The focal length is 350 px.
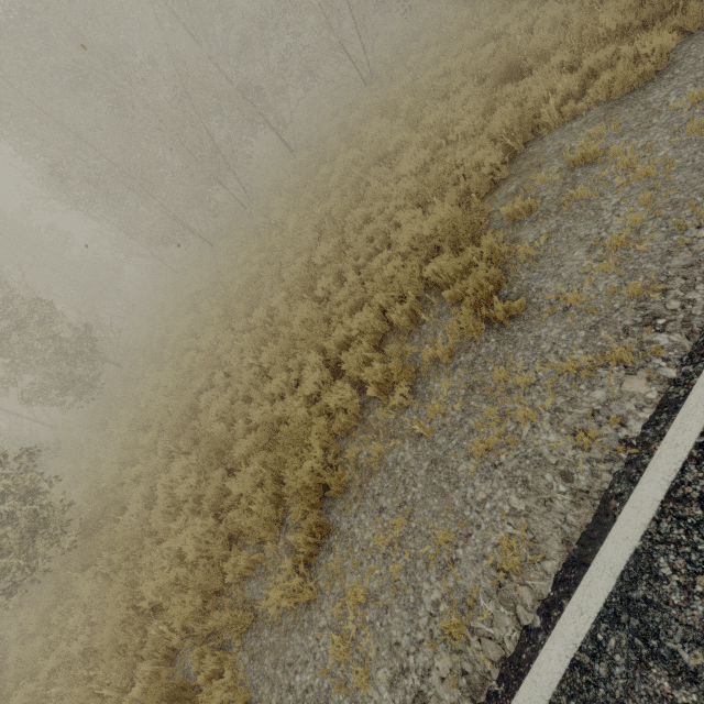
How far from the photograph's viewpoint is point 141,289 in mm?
29938

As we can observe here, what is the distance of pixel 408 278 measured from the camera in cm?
586

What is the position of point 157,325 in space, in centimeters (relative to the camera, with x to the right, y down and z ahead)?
(-909, -126, 1648)

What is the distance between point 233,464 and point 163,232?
1447 cm

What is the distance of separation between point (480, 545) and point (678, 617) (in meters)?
1.38

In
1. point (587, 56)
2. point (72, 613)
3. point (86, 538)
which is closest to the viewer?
point (587, 56)

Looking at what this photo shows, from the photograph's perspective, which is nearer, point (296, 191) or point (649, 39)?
point (649, 39)

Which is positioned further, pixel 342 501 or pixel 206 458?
pixel 206 458

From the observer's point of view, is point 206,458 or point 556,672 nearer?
point 556,672

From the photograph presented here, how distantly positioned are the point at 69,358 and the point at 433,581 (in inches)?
694

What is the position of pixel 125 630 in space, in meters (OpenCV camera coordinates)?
(-3.64, 4.49, 5.67)

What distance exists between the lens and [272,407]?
22.2ft

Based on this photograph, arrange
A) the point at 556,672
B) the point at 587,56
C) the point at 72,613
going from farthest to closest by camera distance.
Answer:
1. the point at 72,613
2. the point at 587,56
3. the point at 556,672

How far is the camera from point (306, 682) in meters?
3.62

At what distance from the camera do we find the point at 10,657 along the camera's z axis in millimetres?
7742

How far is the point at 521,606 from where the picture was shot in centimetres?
282

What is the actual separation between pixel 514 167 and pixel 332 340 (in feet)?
14.8

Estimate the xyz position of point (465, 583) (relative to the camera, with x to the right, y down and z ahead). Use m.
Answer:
(1.03, 2.10, 3.19)

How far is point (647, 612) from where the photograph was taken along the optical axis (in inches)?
90.3

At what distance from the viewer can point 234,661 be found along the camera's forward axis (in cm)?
430

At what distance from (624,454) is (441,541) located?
5.85 feet

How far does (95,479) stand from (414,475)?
1070 centimetres

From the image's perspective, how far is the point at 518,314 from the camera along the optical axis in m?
4.42
